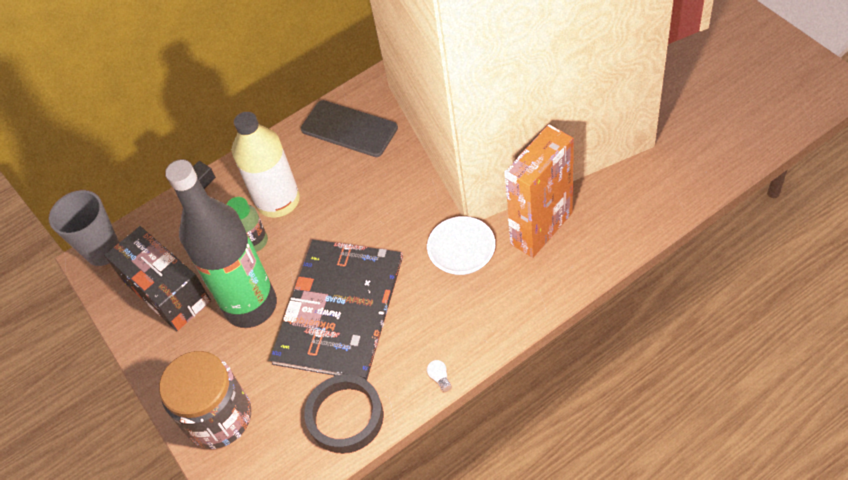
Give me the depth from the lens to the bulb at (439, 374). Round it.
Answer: 4 ft
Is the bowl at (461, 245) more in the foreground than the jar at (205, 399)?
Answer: nope
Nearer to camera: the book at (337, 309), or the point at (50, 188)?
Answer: the book at (337, 309)
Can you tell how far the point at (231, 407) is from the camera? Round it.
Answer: 4 ft
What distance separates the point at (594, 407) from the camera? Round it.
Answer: 7 ft
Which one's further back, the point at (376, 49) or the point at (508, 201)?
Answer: the point at (376, 49)
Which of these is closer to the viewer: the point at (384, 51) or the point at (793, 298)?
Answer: the point at (384, 51)
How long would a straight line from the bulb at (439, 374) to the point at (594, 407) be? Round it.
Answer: 3 ft
